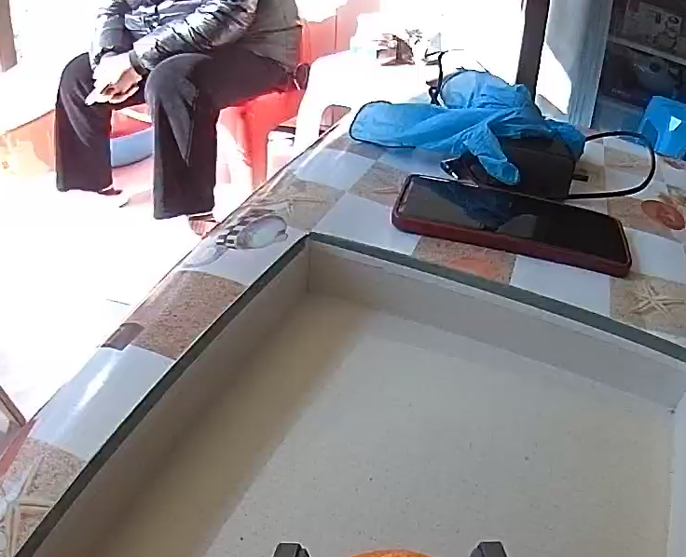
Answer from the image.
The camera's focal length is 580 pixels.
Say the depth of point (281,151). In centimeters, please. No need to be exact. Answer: That's 162 cm.
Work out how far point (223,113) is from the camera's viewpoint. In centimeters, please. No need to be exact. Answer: The camera is 143 cm from point (223,113).
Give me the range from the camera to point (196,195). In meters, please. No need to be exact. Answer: 1.25 m or so.
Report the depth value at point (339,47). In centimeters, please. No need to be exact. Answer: Depth: 160 cm.
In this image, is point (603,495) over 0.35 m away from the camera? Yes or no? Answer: No
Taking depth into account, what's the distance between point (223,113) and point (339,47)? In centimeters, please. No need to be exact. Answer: It comes to 42 cm.
